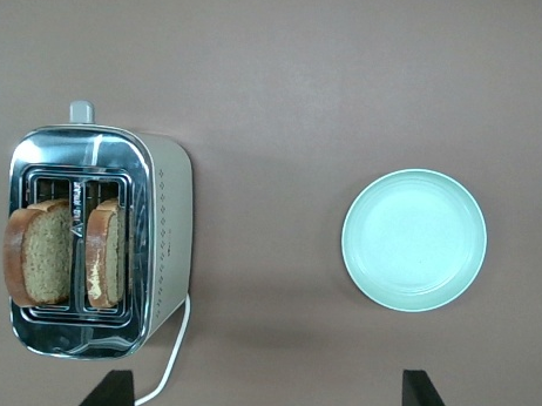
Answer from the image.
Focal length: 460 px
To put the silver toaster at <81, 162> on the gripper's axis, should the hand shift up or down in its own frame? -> Up.
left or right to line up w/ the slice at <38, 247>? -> Left.
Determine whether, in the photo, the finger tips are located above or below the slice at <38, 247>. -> Below.
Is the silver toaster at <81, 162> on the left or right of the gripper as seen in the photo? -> Left.
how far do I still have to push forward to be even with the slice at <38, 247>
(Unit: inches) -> 11.2 in.
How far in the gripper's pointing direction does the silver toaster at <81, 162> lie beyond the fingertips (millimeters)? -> 307 mm.
